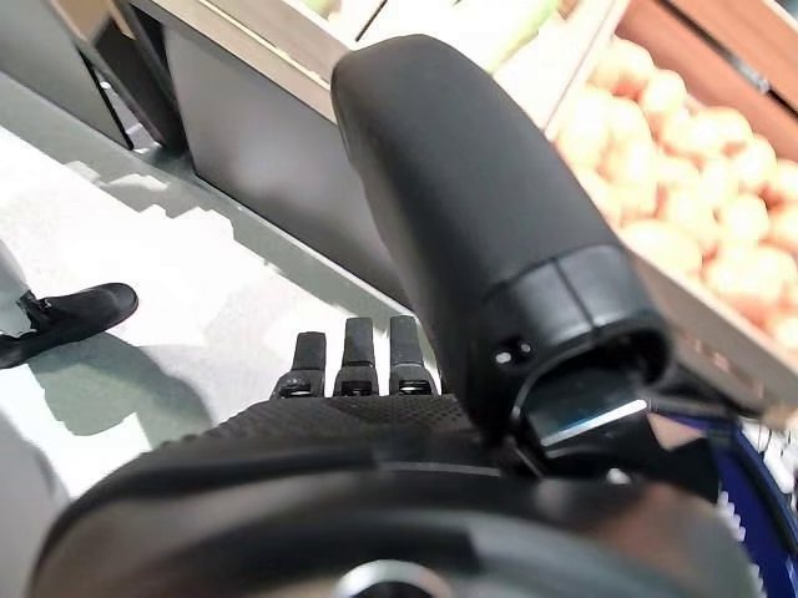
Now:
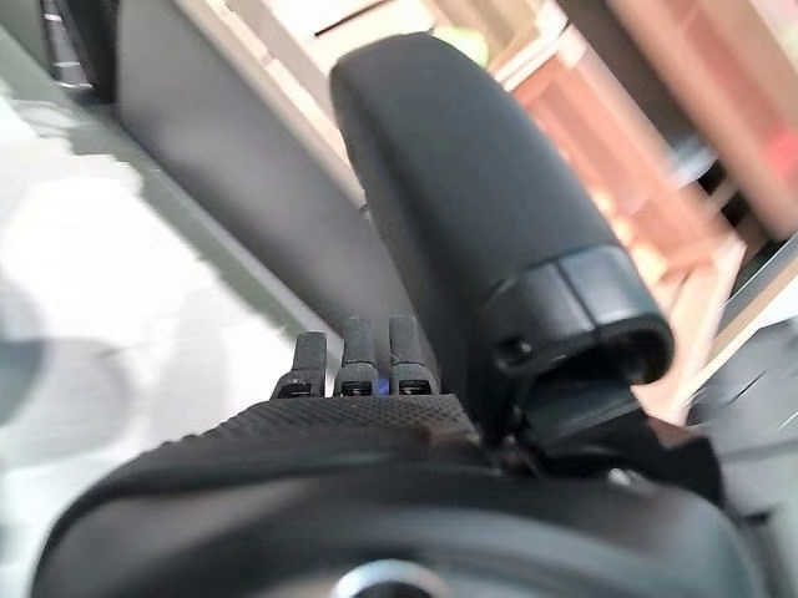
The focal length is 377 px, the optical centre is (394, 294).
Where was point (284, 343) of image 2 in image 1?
hidden
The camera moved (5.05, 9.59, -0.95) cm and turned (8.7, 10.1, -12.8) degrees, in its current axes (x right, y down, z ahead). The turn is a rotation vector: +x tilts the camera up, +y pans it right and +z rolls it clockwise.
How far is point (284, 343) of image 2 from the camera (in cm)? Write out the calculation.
In image 1: hidden, so can't triangulate
Depth ≈ 68.2 cm
